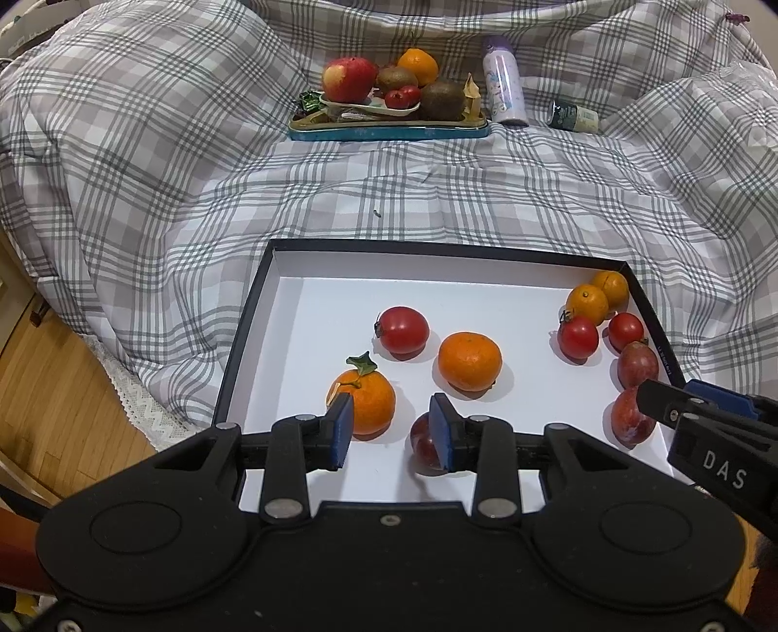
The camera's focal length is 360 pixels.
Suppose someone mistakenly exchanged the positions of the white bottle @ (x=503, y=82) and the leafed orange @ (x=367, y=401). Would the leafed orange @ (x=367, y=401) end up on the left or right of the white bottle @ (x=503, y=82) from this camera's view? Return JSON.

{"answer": "right"}

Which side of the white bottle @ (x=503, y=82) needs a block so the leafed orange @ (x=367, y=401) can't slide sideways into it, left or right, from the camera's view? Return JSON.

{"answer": "left"}

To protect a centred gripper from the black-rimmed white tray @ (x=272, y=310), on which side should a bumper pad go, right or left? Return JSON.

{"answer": "left"}

